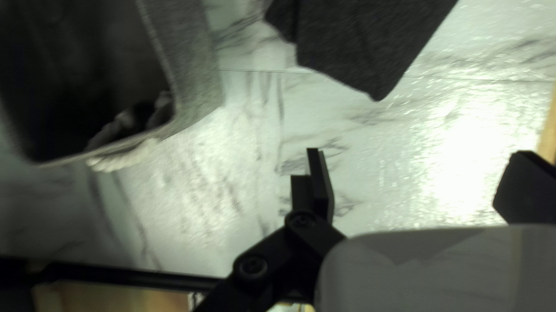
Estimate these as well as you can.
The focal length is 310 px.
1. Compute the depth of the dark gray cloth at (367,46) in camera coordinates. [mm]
307 millimetres
